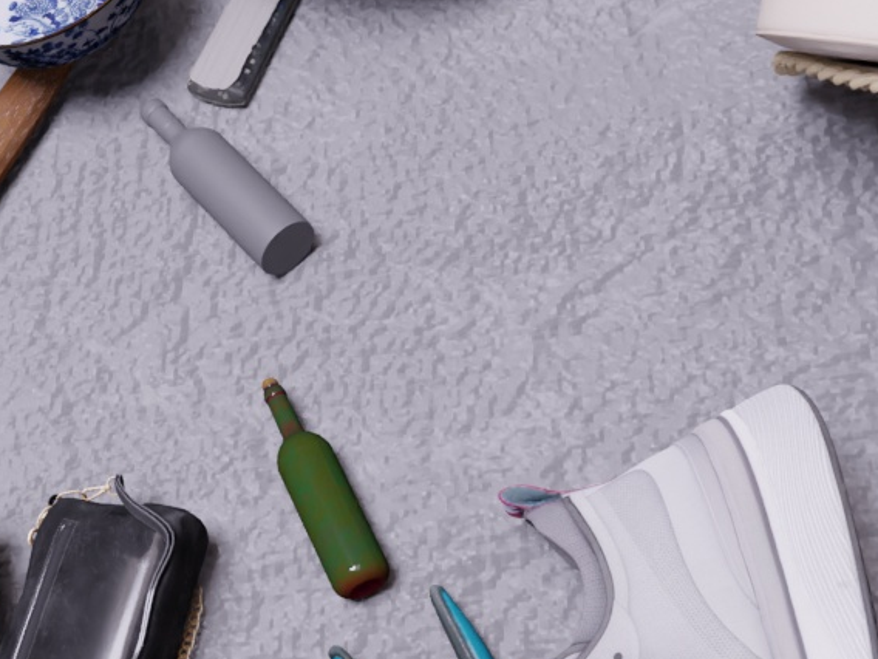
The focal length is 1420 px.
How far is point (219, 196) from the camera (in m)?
0.643
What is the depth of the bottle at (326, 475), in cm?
58.9
